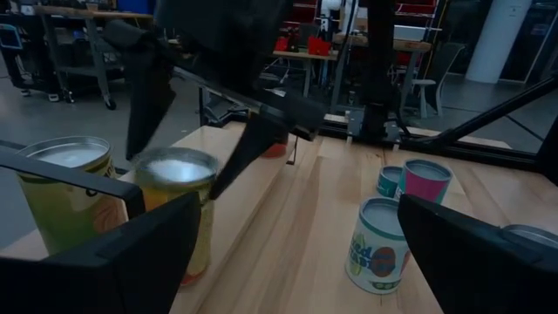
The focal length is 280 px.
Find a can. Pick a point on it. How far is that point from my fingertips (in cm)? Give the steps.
Where the fingertips would meet: pixel (307, 209), depth ≈ 11.0 cm
Can: pixel (378, 257), depth ≈ 27.9 cm
Forward = object depth - fingertip depth = 27.9 - 11.0 = 16.9 cm
Right of the fingertips ≈ 8.7 cm
Down from the fingertips ≈ 7.8 cm
Distance = sqrt(forward^2 + right^2 + down^2) = sqrt(16.9^2 + 8.7^2 + 7.8^2) = 20.5 cm
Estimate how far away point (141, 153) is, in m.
0.220
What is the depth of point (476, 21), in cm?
465.6
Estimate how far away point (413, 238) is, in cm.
9.8
